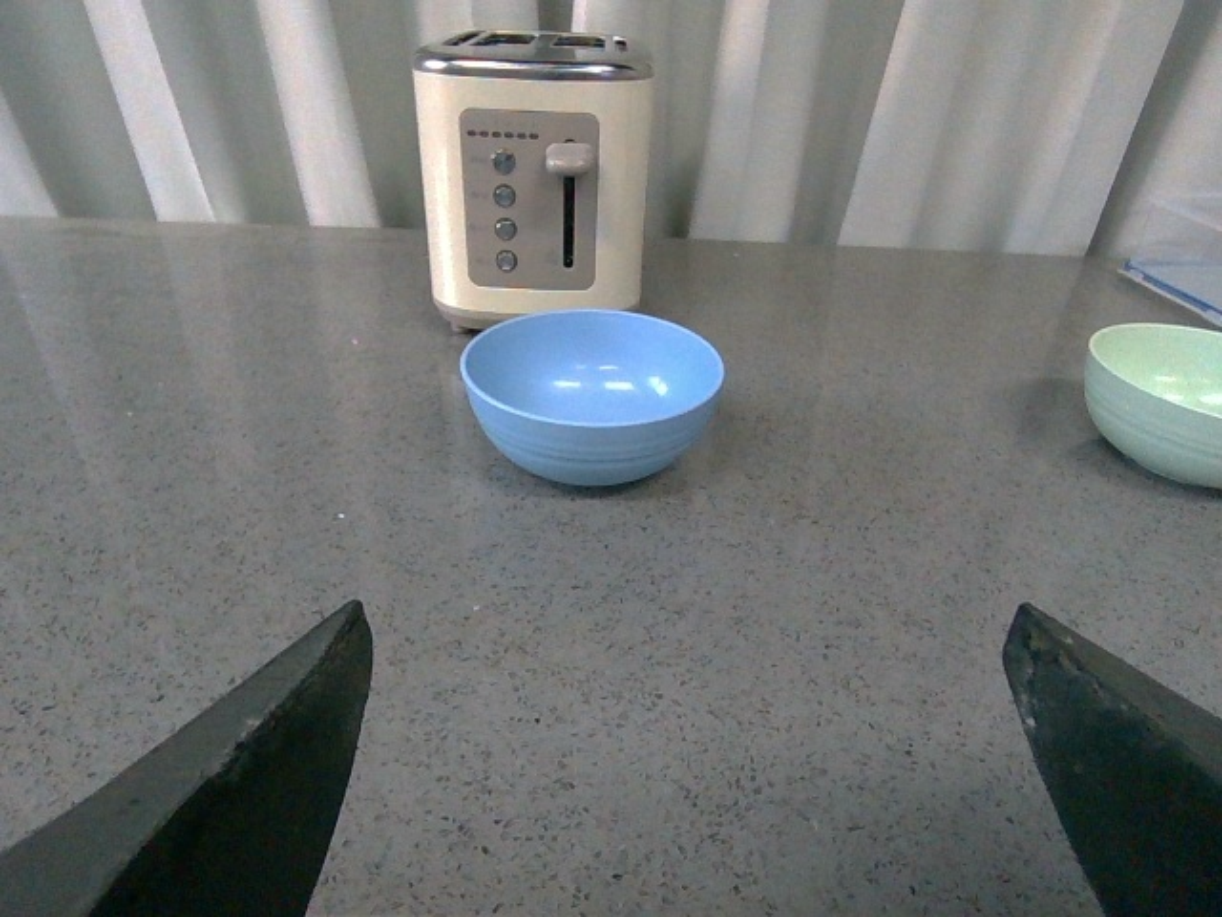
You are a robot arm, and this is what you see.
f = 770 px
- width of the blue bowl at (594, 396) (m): 0.118
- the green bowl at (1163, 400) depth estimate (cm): 38.1
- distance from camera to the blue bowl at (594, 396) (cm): 45.2
